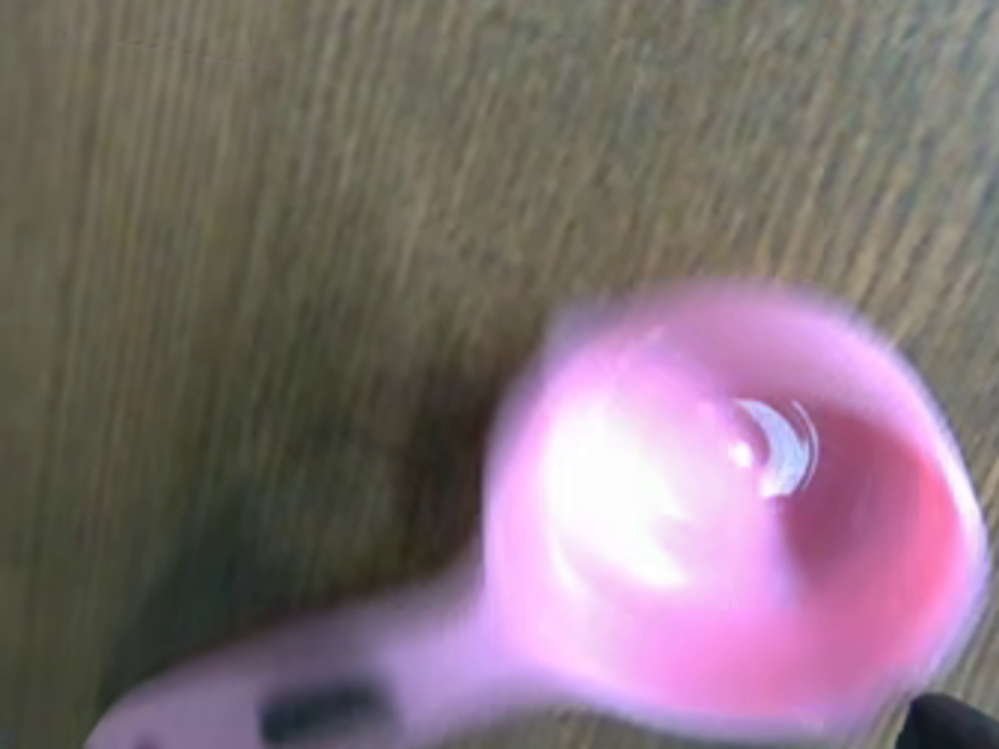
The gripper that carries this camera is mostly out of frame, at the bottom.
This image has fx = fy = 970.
(1) Compute the up-down displacement of the pink scoop from the gripper's pointing axis in the end effector's frame.
Solution: Up: 0.002 m.
(2) Does the pink scoop lie left or right of the jaws?
Solution: Right.
(3) How far away along the pointing direction is the pink scoop from the gripper fingertips?
Solution: 0.022 m.
